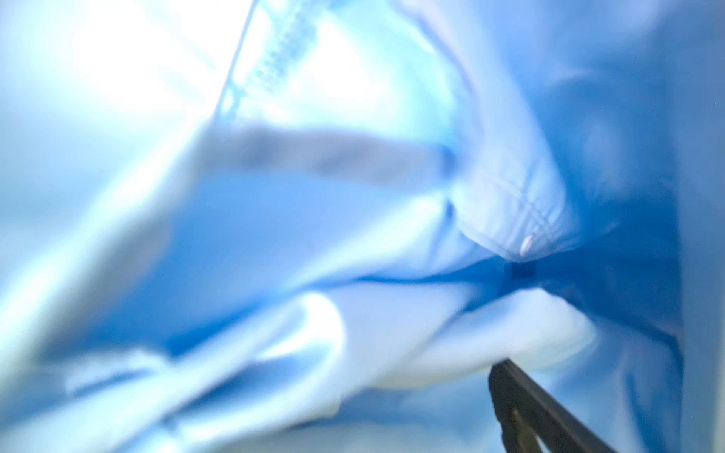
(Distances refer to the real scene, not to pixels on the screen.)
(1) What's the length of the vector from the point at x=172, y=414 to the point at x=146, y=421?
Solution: roughly 0.3 inches
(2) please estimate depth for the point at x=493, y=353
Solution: Around 4.0 inches.
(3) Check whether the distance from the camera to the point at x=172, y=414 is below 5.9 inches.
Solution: yes
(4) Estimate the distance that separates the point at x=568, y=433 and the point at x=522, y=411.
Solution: approx 0.6 inches
